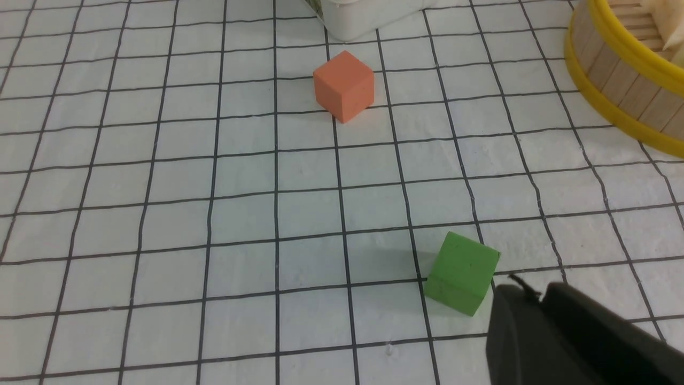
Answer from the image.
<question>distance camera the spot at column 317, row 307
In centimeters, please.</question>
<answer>approximately 31.5 cm</answer>
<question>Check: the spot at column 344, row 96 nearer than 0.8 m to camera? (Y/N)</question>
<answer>Y</answer>
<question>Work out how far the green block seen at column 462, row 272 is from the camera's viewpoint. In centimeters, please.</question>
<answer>approximately 29.0 cm</answer>
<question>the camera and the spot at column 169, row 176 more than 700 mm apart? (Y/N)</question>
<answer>N</answer>
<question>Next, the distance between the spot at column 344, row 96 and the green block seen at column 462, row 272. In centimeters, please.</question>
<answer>approximately 16.6 cm</answer>
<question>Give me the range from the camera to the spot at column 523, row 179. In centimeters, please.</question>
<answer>approximately 36.7 cm</answer>
